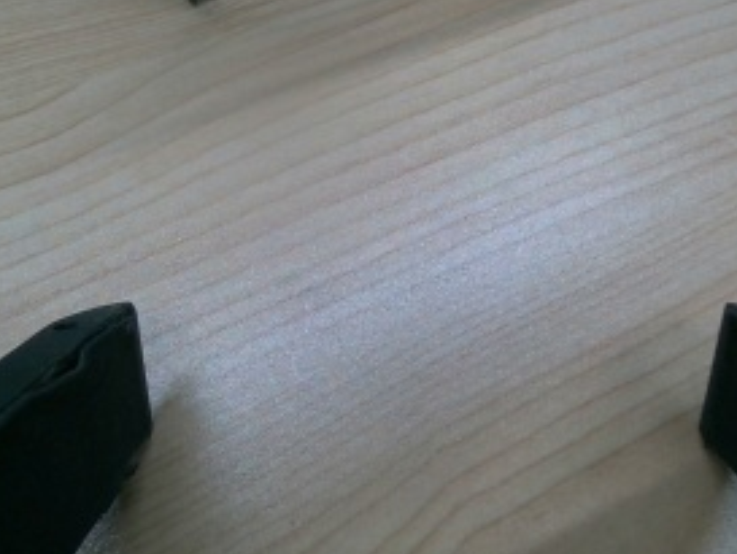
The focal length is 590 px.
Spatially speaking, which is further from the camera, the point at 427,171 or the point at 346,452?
the point at 427,171

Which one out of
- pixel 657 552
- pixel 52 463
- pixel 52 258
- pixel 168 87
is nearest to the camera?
pixel 52 463

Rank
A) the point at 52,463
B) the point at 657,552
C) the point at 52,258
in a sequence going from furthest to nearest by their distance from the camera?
the point at 52,258 > the point at 657,552 > the point at 52,463

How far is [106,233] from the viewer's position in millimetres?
115

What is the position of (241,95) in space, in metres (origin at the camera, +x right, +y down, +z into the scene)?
(-0.028, -0.040, 0.132)

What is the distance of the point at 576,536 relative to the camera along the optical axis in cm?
9.0

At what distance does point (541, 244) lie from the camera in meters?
0.115

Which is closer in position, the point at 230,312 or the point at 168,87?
the point at 230,312

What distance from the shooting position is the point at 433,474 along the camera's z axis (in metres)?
0.094

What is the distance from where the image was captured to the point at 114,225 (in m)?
0.116

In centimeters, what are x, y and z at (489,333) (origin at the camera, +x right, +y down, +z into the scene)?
(2.2, 1.0, 10.6)

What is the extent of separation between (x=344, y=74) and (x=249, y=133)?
0.088 feet

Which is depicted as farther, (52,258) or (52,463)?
(52,258)

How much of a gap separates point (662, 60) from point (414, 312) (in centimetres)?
8.9

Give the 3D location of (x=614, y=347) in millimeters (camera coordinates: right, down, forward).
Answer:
(44, 13, 105)

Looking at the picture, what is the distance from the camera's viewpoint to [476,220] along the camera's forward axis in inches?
4.62

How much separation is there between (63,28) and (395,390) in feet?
0.392

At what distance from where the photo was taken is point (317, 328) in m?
0.106

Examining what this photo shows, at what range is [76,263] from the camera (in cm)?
11.2

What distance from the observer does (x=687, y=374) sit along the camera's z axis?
0.336ft

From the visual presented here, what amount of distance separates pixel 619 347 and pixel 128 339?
82mm

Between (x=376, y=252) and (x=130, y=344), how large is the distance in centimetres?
5.0

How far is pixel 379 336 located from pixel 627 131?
0.073 meters
